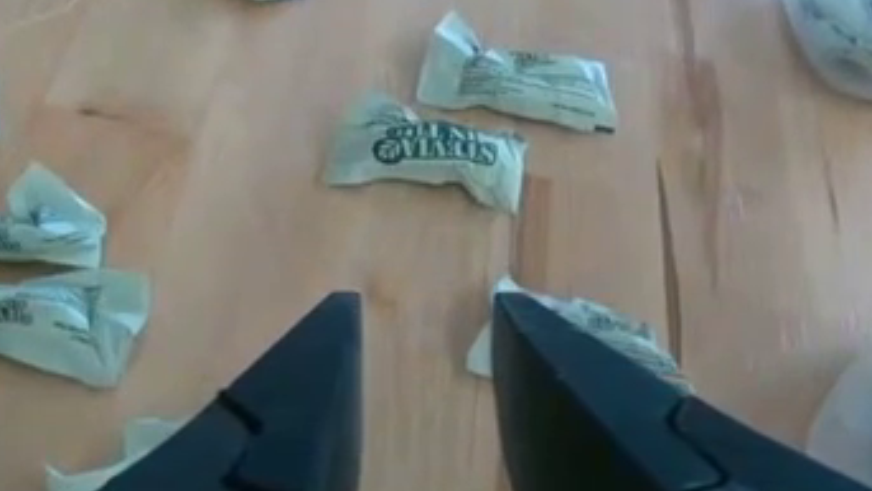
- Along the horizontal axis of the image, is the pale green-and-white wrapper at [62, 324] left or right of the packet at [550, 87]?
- left
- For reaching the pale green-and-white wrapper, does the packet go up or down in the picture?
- down
